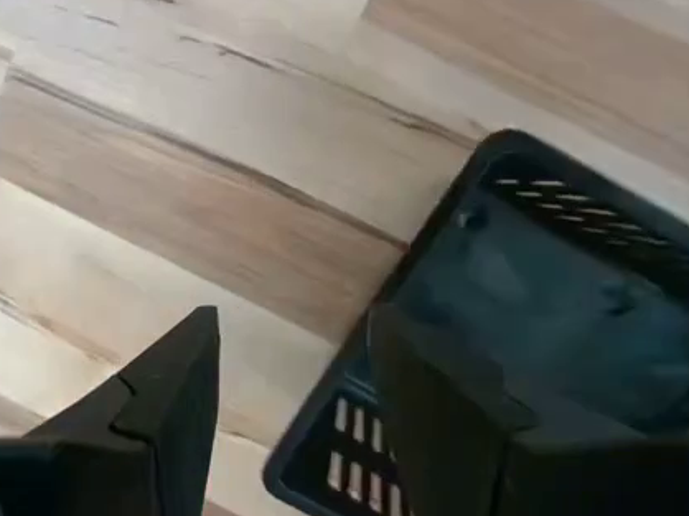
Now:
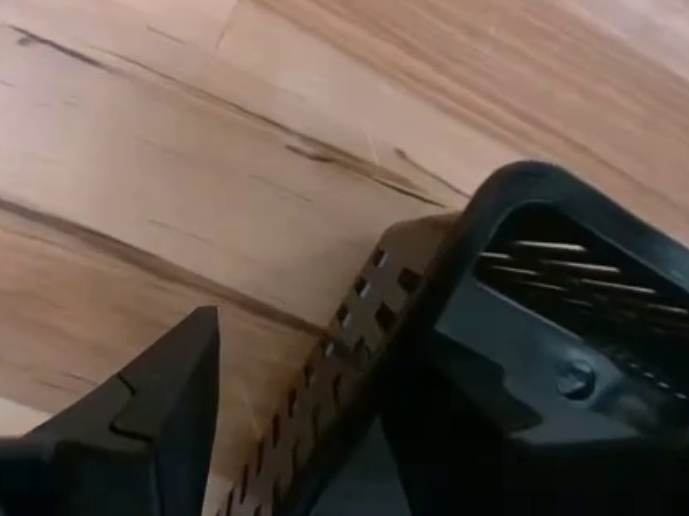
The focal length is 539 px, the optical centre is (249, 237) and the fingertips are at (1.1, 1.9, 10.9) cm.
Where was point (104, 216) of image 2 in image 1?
[265, 162]
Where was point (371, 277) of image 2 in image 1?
[436, 204]
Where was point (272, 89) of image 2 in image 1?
[381, 79]
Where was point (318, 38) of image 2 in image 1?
[413, 42]
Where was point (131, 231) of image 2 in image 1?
[281, 173]
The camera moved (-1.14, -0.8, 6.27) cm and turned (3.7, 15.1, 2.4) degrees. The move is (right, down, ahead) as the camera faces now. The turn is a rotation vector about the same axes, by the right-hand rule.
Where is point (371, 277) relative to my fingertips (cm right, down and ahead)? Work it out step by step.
Match in image 1: (436, 204)
Lens distortion: small
Without the rotation = (436, 204) rotated by (-3.7, -15.1, -2.4) degrees = (286, 235)
Disparity in x = 286 - 371 = -85 px
Pixels from centre = 286 - 249 = 37 px
Depth = (focal length × move right - pixels from centre × move ahead) / disparity = (539 × (-1.14) - 37 × 6.27) / (-85) = (-614.46 - 231.99) / (-85) = -846.45 / (-85) = 10.0 cm
Right of the camera = (x - centre x) × depth / focal length = (371 - 249) × 10.0 / 539 = 2.3 cm
Down from the camera = (y - centre y) × depth / focal length = (277 - 237) × 10.0 / 539 = 0.7 cm
Offset = (right, down, depth) - fingertips = (2.3, 0.7, 10.0) - (1.1, 1.9, 10.9) = (1.2, -1.2, -0.9) cm
Would the fingertips close on that exact spot? maybe
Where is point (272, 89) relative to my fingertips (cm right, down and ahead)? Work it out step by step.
Match in image 1: (381, 79)
Lens distortion: small
Without the rotation = (381, 79) rotated by (-3.7, -15.1, -2.4) degrees = (230, 118)
Disparity in x = 230 - 272 = -42 px
Pixels from centre = 230 - 249 = -19 px
Depth = (focal length × move right - pixels from centre × move ahead) / disparity = (539 × (-1.14) - (-19) × 6.27) / (-42) = (-614.46 - (-119.13)) / (-42) = -495.33 / (-42) = 11.8 cm
Right of the camera = (x - centre x) × depth / focal length = (272 - 249) × 11.8 / 539 = 0.5 cm
Down from the camera = (y - centre y) × depth / focal length = (89 - 237) × 11.8 / 539 = -3.2 cm
Offset = (right, down, depth) - fingertips = (0.5, -3.2, 11.8) - (1.1, 1.9, 10.9) = (-0.6, -5.1, 0.9) cm
Would the fingertips close on that exact spot? no
